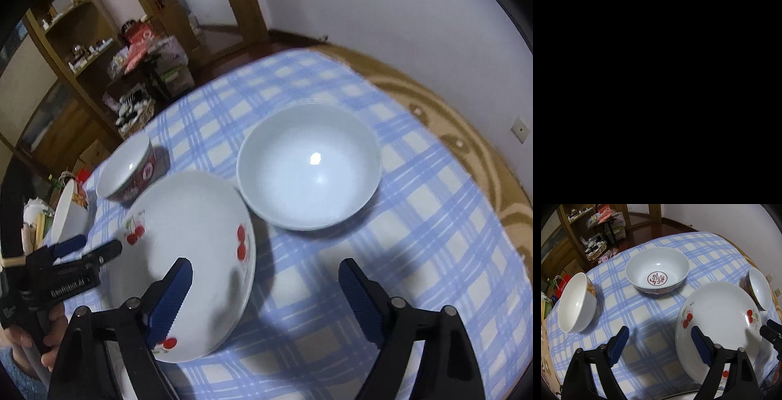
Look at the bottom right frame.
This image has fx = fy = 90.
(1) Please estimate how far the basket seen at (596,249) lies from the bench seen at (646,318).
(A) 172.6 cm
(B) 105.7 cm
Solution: B
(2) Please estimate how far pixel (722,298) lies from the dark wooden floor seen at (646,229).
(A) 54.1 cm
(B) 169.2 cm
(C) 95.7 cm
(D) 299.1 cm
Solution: B
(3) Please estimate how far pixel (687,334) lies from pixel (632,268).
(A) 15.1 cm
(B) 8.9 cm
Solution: A
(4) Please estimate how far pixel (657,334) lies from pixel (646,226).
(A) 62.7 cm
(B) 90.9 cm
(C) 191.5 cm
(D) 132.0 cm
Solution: C
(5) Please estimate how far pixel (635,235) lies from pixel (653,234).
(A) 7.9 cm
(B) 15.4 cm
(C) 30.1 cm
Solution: C
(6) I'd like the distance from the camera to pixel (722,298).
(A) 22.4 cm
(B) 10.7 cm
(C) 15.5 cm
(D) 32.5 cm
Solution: C
